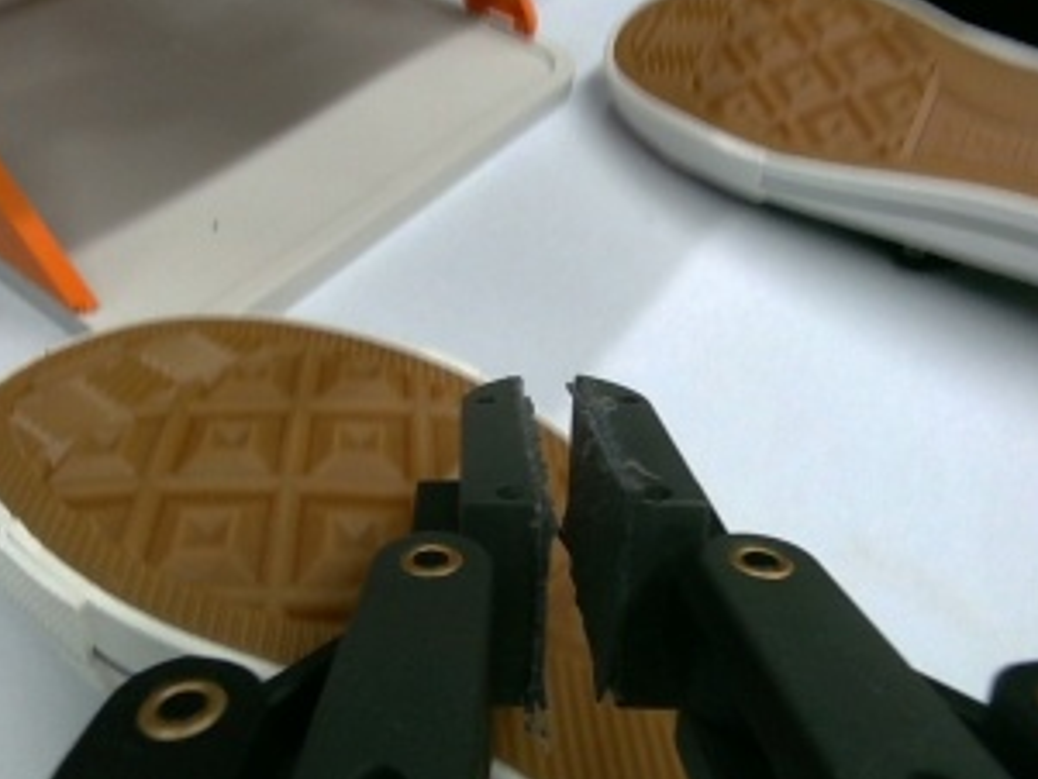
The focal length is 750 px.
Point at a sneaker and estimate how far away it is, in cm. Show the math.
Position in the image: (1008, 156)
Edge pixels: (893, 240), (958, 22)
Size in pixels = sqrt((958 - 893)**2 + (240 - 22)**2) = 227 px
True size ~ 8.1 cm
Distance = focal length * true size / size in pixels = 750 * 8.1 / 227 = 26.8 cm
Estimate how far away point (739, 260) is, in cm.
28.0
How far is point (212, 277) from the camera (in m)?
0.231
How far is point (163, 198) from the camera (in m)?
0.250
